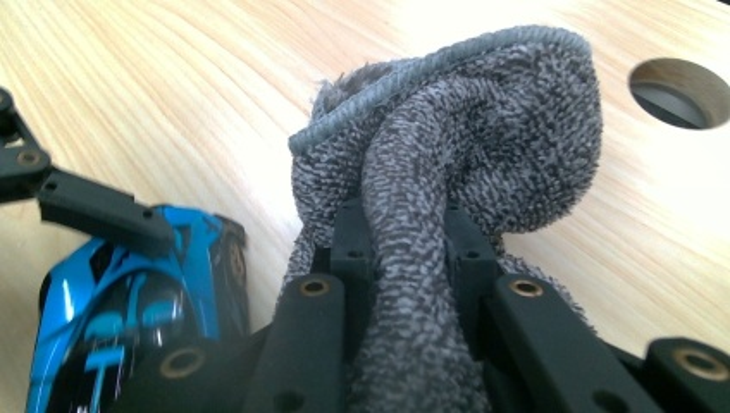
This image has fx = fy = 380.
Question: quick q: the spot at pixel 221,200 farther from cam than the spot at pixel 500,71?
Answer: Yes

Question: depth check: the spot at pixel 720,121 vs the spot at pixel 608,248, which is farther
Answer: The spot at pixel 720,121

Question: does the spot at pixel 706,164 sit further than 400 mm away from the lens
Answer: No

Question: What's the depth of the spot at pixel 74,181 in this frame?
Answer: 113 mm

Question: How far apart are the spot at pixel 198,300 and the spot at pixel 500,71 in real space, point to point?
Answer: 113 mm

Question: Need depth of the spot at pixel 198,300 from the camera.
Answer: 124 mm

